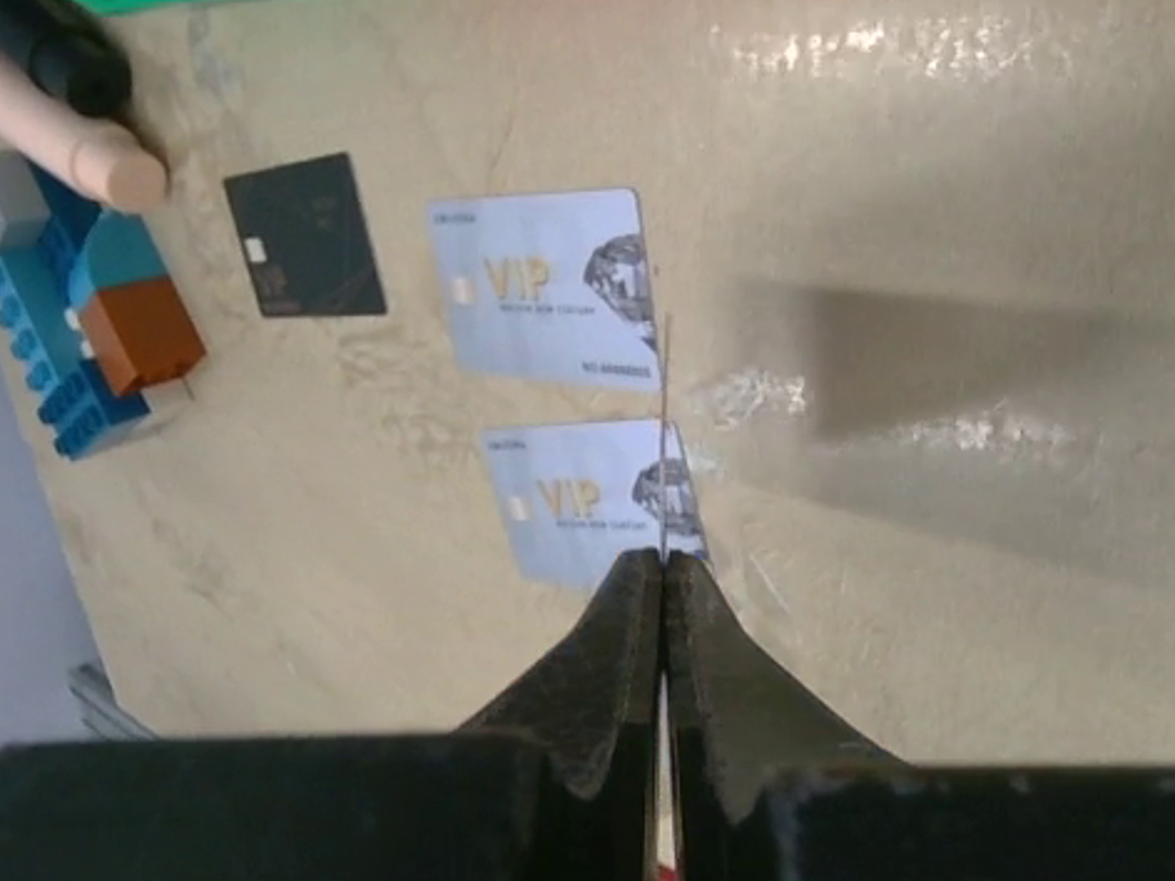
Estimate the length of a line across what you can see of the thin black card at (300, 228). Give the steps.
Real size ≈ 5.3 cm
Edge pixels: (284, 165), (323, 317)
Apparent size = √((323 − 284)² + (317 − 165)²) = 157 px
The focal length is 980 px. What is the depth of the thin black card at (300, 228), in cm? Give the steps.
Depth = focal length × real size / apparent size = 980 × 5.3 / 157 = 33.1 cm
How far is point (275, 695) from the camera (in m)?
0.51
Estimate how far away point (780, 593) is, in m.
0.26
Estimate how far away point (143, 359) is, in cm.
40.2
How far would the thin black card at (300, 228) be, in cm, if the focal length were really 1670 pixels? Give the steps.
Depth = focal length × real size / apparent size = 1670 × 5.3 / 157 = 56.4 cm
